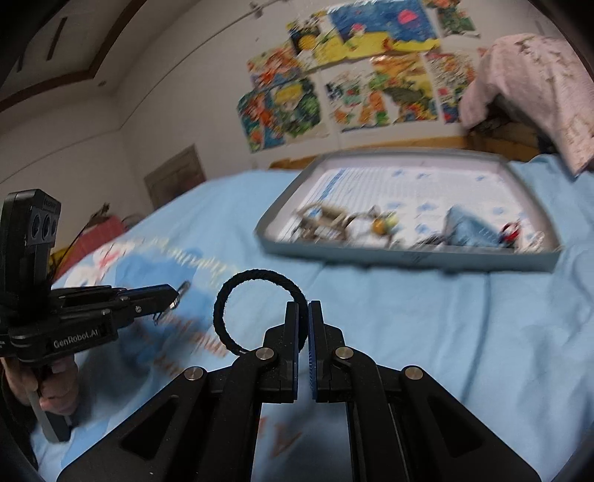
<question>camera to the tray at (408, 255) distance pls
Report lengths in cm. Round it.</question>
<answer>19 centimeters</answer>
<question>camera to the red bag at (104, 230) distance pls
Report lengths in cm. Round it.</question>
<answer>147 centimeters</answer>
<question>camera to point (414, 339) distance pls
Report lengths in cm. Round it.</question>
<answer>13 centimeters</answer>
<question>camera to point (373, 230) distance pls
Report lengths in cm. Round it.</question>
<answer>25 centimeters</answer>
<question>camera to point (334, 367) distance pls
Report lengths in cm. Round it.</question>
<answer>8 centimeters</answer>
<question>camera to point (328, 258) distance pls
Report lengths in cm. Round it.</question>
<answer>24 centimeters</answer>
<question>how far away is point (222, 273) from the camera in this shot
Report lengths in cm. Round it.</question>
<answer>27 centimeters</answer>
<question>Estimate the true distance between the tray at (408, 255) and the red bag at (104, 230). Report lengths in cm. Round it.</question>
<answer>223 centimeters</answer>
